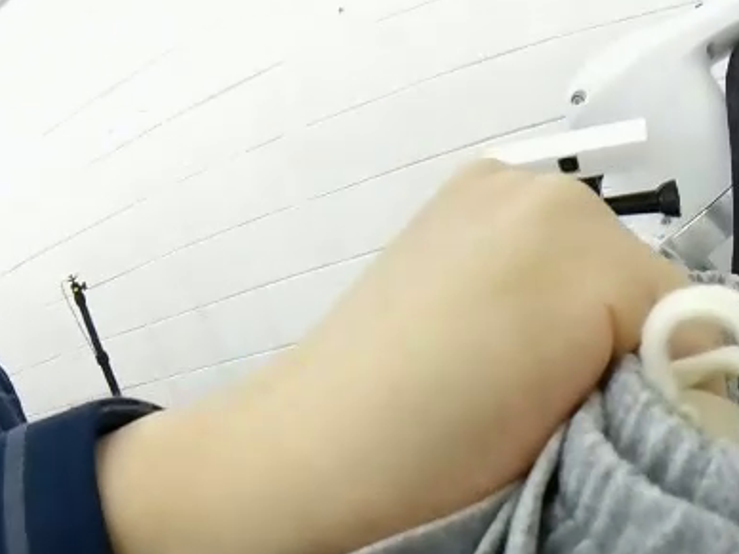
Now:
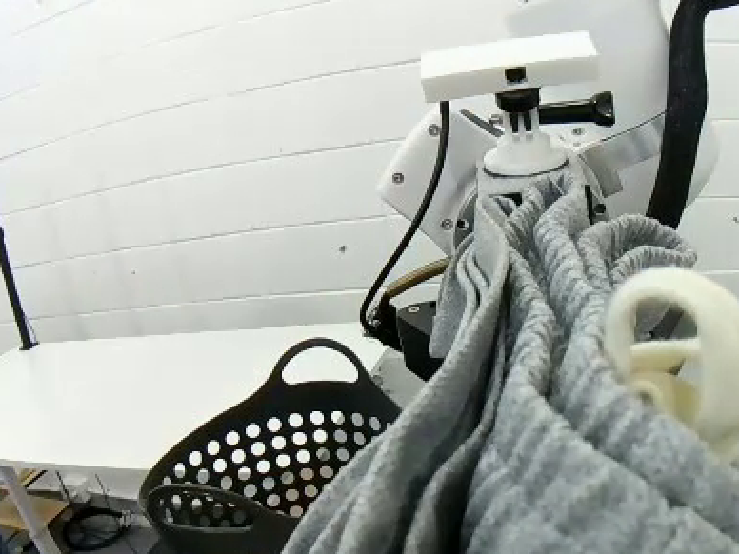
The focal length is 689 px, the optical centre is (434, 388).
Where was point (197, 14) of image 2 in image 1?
[265, 125]
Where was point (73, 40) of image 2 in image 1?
[150, 165]
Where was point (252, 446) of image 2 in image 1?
hidden
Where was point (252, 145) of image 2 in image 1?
[339, 245]
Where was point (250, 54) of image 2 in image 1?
[323, 157]
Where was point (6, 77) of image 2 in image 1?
[90, 206]
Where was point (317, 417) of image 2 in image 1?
hidden
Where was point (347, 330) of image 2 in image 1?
hidden
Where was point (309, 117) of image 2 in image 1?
[390, 210]
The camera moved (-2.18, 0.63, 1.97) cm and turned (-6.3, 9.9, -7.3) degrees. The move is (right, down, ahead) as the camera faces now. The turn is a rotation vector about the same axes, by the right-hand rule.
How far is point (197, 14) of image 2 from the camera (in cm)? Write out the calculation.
Match in image 1: (265, 125)
Lens distortion: too large to triangulate
Depth by eye ~ 156.9 cm
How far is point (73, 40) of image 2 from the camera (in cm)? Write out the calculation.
Match in image 1: (150, 165)
Lens distortion: too large to triangulate
Depth by eye ~ 162.1 cm
